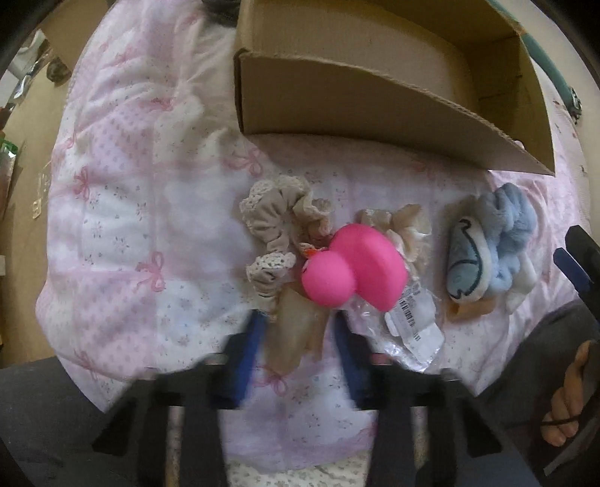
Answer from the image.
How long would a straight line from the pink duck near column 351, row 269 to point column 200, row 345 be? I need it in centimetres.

9.2 centimetres

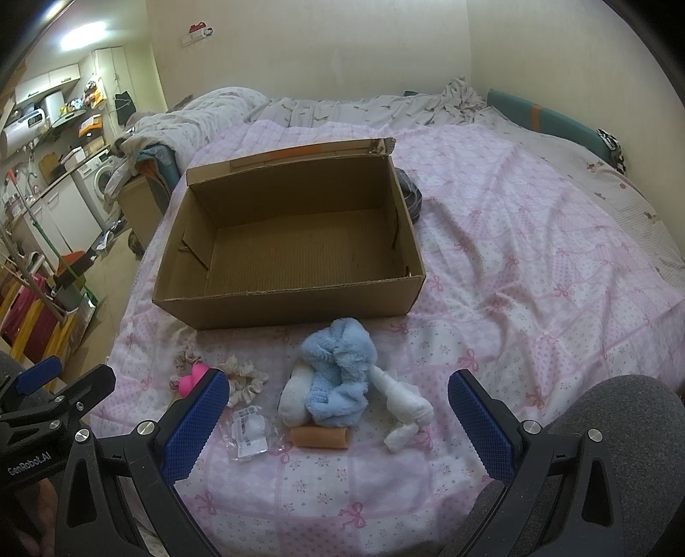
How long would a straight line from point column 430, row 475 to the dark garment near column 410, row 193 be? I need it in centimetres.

37.9 centimetres

